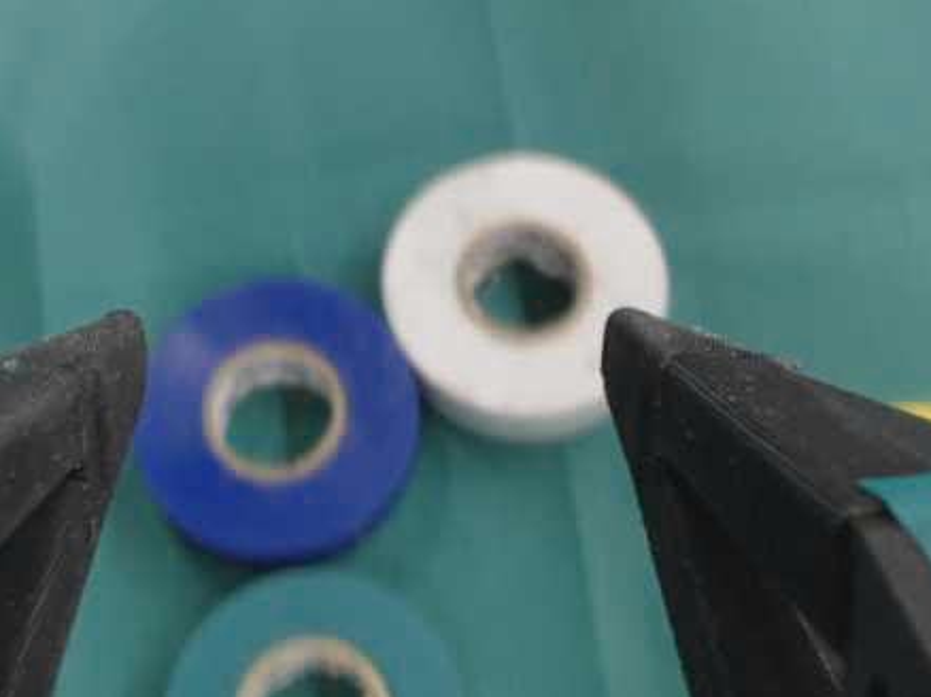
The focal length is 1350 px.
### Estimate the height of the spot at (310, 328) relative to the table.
1.8 centimeters.

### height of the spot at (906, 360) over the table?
0.0 centimeters.

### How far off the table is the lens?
34.6 centimeters.

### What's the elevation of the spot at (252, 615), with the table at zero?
1.8 centimeters.

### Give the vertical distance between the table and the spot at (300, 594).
1.8 centimeters.

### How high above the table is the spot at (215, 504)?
1.8 centimeters.

